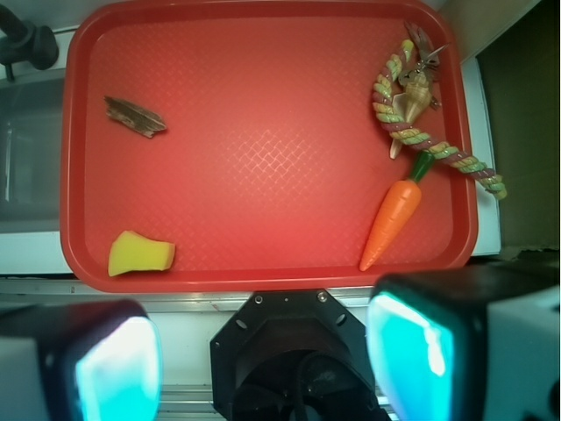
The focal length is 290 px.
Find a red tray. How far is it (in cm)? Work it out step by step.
Position in the image: (262, 35)
Opposite edges: (62, 146), (469, 146)
Size in pixels = 469 − 62 = 407 px
Real size ≈ 40.7 cm
Distance from the camera = focal length × real size ÷ size in pixels = 290 × 40.7 ÷ 407 = 29.0 cm
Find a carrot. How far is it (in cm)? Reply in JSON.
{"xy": [393, 223], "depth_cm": 26.8}
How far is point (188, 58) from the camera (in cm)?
29.9
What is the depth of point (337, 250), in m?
0.285
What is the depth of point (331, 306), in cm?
27.0
